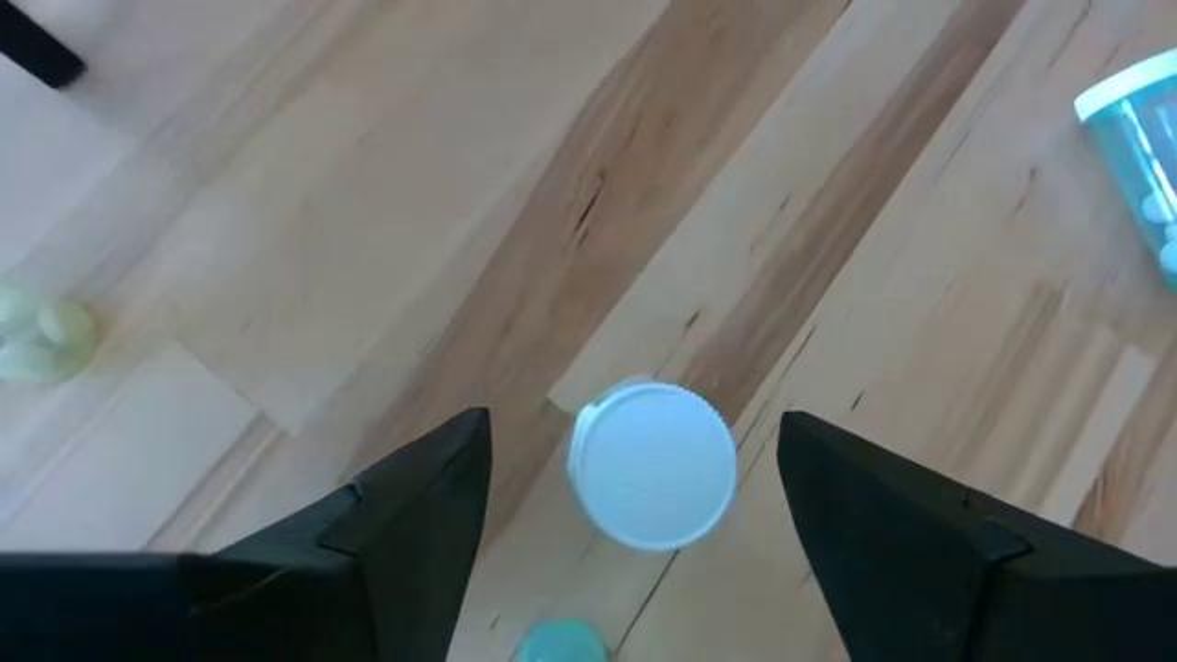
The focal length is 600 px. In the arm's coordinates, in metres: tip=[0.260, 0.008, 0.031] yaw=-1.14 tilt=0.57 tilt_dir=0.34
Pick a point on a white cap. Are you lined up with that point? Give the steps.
White cap: pixel (1100, 94)
Where the gripper would land: (623, 447)
Offset right in the picture ≈ 0.134 m
Offset up in the picture ≈ 0.096 m
Picture right, in the arm's axes = (cos(yaw), sin(yaw)) = (cos(-1.14), sin(-1.14)) = (0.418, -0.909)
Picture up, in the arm's axes = (-sin(yaw), cos(yaw)) = (0.909, 0.418)
Move = offset right * picture right + offset up * picture up = 0.134 * (0.418, -0.909) + 0.096 * (0.909, 0.418) = (0.143, -0.082) m
Target = tip + move = (0.260, 0.008) + (0.143, -0.082) = (0.403, -0.074) m
Length of the move = sqrt(0.143^2 + (-0.082)^2) = 0.165 m
Lined up (within 0.02 m)? 0.165 >= 0.02, so no
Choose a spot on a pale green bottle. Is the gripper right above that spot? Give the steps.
Pale green bottle: pixel (46, 328)
Where the gripper would land: (623, 447)
Offset right in the picture ≈ -0.144 m
Offset up in the picture ≈ 0.030 m
Picture right, in the arm's axes = (cos(yaw), sin(yaw)) = (cos(-1.14), sin(-1.14)) = (0.418, -0.909)
Picture up, in the arm's axes = (-sin(yaw), cos(yaw)) = (0.909, 0.418)
Move = offset right * picture right + offset up * picture up = -0.144 * (0.418, -0.909) + 0.030 * (0.909, 0.418) = (-0.033, 0.143) m
Target = tip + move = (0.260, 0.008) + (-0.033, 0.143) = (0.227, 0.151) m
Length of the move = sqrt((-0.033)^2 + 0.143^2) = 0.147 m
Lined up (within 0.02 m)? 0.147 >= 0.02, so no
